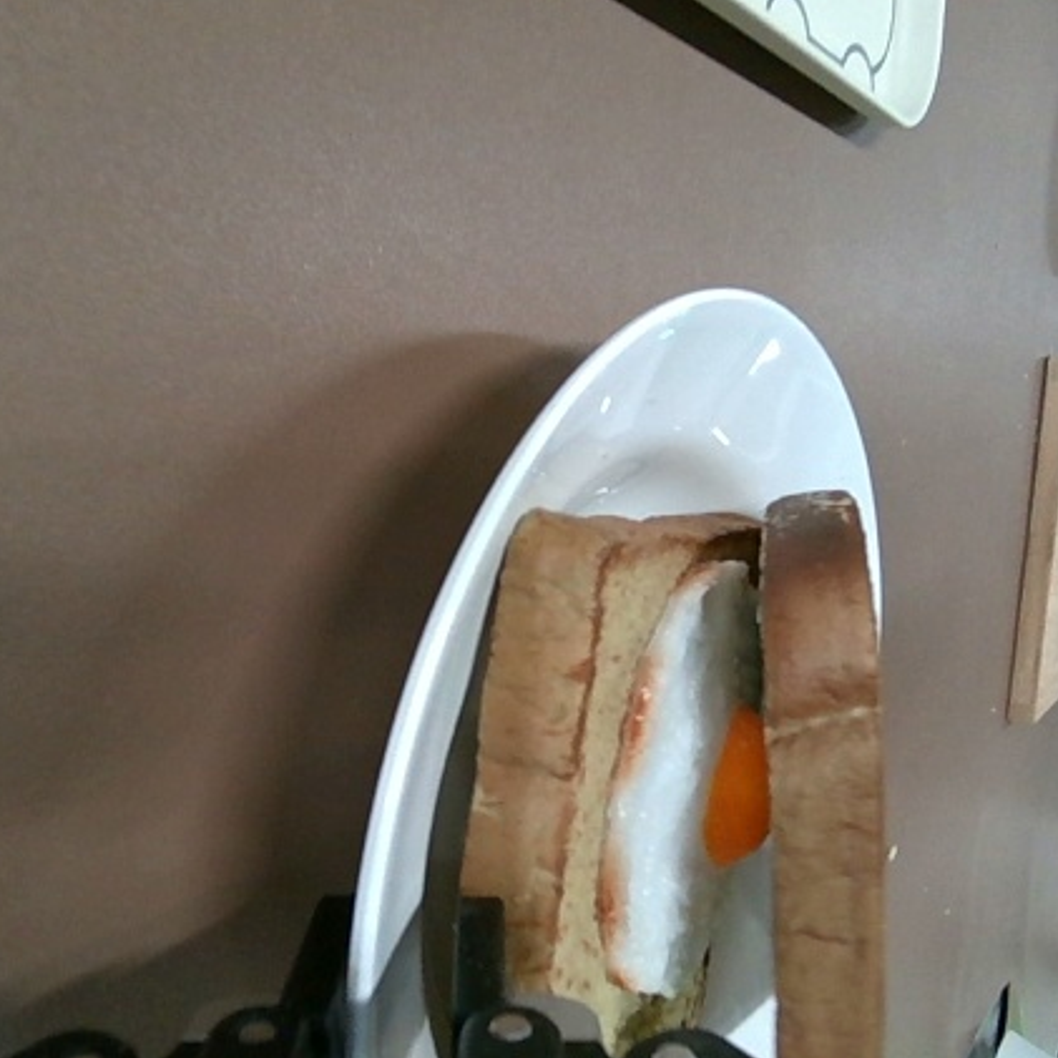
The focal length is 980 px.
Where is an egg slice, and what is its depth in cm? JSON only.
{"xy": [697, 677], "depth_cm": 16.0}
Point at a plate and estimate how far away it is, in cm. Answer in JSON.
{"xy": [712, 405], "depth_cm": 19.8}
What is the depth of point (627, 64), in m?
0.210
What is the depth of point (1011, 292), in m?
0.498
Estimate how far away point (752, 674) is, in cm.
17.6
